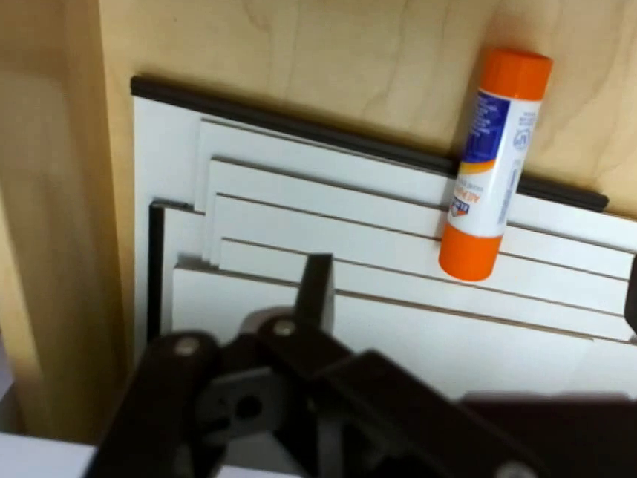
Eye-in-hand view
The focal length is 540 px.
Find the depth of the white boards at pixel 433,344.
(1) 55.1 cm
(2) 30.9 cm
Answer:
2
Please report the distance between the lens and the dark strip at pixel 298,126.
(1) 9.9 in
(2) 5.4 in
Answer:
1
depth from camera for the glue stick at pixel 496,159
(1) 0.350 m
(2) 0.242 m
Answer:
2
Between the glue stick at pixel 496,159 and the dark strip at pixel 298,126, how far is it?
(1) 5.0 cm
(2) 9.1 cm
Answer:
2
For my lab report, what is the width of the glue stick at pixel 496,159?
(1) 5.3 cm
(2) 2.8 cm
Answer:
2
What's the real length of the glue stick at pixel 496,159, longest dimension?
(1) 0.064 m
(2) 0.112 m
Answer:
2
